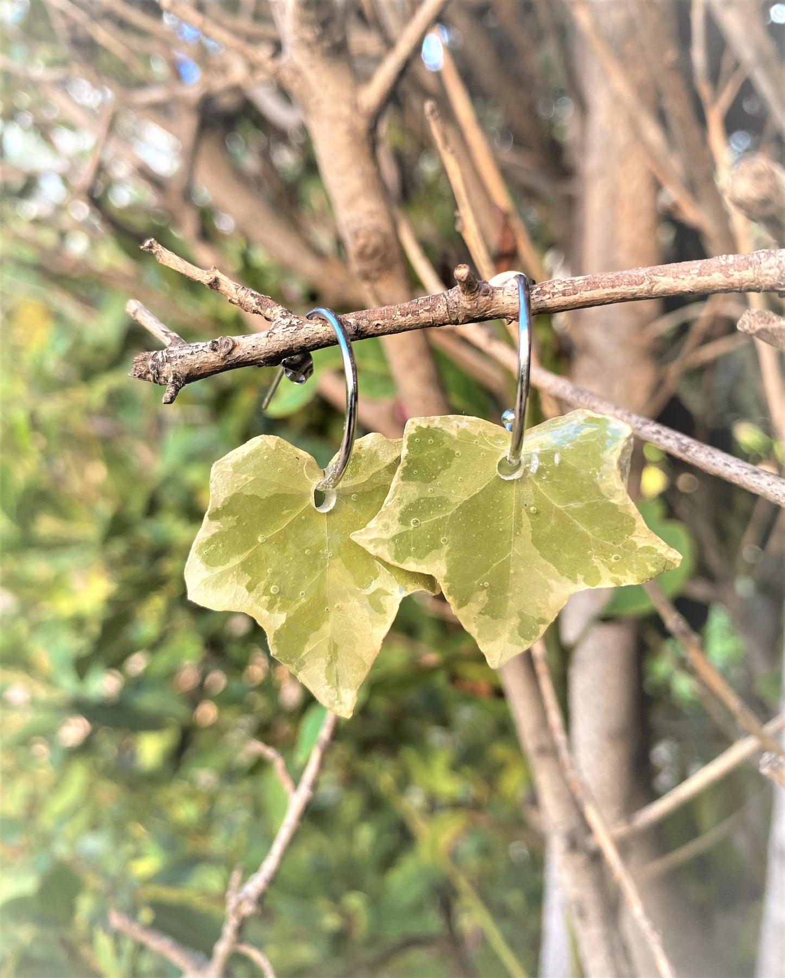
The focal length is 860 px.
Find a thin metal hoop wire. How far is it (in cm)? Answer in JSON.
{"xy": [521, 369], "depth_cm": 9.8}
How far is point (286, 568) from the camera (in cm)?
11.4
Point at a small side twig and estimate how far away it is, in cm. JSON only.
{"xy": [488, 165], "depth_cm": 20.0}
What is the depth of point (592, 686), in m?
0.260
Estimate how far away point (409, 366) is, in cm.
18.3
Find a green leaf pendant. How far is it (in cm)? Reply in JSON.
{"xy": [516, 522], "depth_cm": 10.7}
